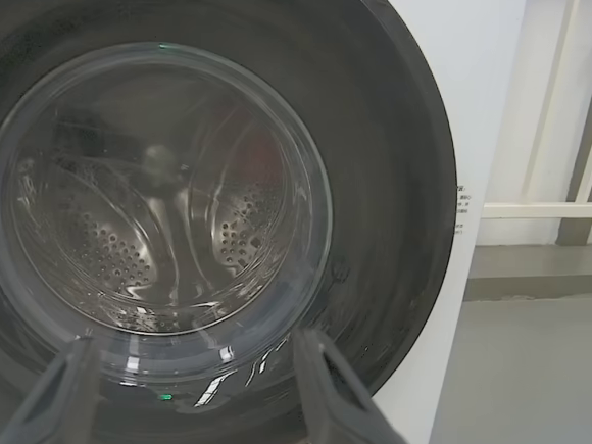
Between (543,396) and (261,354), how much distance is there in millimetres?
714

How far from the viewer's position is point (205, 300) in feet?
1.460

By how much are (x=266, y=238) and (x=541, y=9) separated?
3.739 ft

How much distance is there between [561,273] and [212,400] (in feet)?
3.885

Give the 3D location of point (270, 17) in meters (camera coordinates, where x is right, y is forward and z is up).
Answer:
(-0.017, 0.334, 0.133)

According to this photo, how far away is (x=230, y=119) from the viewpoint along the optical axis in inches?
15.33

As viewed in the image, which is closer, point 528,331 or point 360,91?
point 360,91

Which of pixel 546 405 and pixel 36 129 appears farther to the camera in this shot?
pixel 546 405

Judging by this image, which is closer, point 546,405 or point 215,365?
point 215,365

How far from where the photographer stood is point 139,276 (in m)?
0.429

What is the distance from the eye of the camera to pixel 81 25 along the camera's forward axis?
1.038ft

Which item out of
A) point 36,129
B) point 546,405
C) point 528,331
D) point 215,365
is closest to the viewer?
point 36,129

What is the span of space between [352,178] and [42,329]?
0.288 metres

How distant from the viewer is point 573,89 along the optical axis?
4.473 feet

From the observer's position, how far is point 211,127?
0.390 metres

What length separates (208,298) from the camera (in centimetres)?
44.5

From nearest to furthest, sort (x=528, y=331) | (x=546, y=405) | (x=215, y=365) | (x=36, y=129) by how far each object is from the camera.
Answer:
(x=36, y=129) < (x=215, y=365) < (x=546, y=405) < (x=528, y=331)

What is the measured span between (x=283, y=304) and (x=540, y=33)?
3.763 feet

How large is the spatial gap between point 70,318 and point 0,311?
2.39 inches

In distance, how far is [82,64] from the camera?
0.336 meters

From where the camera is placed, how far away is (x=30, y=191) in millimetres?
372

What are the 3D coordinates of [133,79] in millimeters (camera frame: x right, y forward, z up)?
(-118, 355, 105)

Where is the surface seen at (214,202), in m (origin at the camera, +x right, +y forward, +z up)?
(-0.069, 0.417, 0.016)
